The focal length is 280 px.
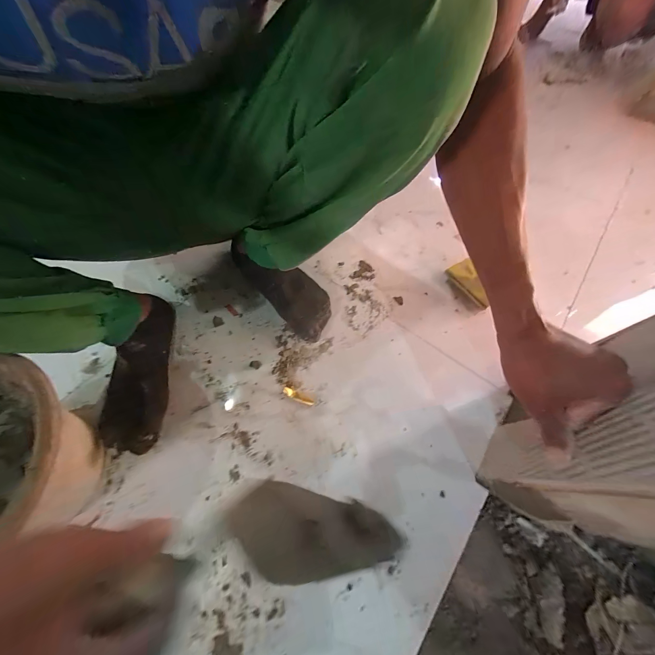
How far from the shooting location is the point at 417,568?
367 millimetres

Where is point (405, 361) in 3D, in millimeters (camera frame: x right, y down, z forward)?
(138, 60, 497)

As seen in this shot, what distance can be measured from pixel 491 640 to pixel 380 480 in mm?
241

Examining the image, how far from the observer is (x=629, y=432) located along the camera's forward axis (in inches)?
9.41

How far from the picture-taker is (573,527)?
374mm

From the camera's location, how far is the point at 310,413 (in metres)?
0.453

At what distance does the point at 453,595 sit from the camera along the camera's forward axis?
37.9 centimetres

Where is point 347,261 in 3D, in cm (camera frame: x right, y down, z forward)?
(4.3, -14.4, 60.6)

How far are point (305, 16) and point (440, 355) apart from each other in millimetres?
465

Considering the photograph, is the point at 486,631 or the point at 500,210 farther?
the point at 486,631

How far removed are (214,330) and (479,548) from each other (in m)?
0.541

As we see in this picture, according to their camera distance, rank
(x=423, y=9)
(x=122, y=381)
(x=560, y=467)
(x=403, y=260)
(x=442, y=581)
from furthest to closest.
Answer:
(x=403, y=260) > (x=122, y=381) > (x=442, y=581) > (x=560, y=467) > (x=423, y=9)

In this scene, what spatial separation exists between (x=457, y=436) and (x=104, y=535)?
1.435 feet

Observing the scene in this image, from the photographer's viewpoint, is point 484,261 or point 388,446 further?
point 388,446

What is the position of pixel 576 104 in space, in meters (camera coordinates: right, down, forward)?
(0.969, -0.867, 1.089)

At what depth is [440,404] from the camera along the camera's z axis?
0.457 m

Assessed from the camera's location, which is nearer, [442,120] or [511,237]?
[442,120]

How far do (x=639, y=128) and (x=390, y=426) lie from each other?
131.1 centimetres

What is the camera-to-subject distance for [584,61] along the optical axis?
1002mm

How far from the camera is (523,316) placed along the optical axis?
0.279 meters

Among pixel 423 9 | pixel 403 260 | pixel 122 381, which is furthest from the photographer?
pixel 403 260

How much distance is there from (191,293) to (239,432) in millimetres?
295

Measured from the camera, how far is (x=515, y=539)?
409mm
